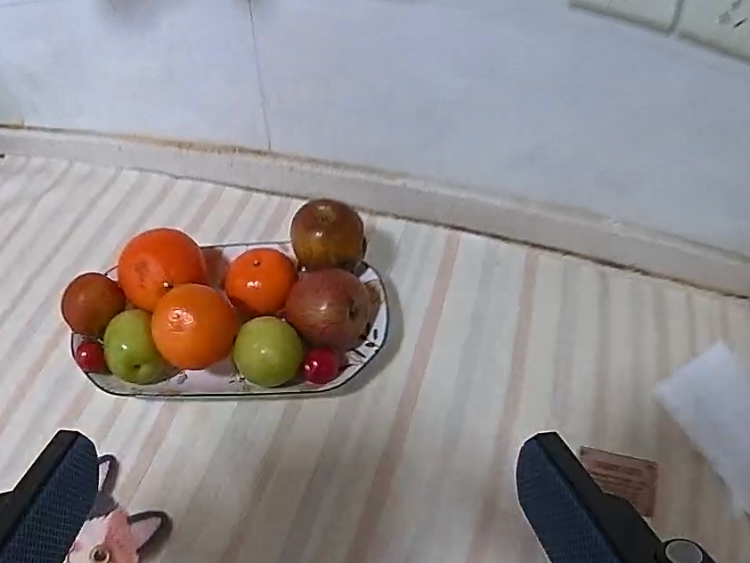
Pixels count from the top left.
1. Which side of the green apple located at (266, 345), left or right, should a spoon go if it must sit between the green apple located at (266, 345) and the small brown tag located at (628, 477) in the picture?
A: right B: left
A
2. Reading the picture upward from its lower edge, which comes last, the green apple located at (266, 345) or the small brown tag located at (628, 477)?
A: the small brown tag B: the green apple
B
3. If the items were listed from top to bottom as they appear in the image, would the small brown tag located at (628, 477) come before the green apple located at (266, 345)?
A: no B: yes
A
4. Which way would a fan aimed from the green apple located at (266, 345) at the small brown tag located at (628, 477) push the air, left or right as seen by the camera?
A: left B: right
B
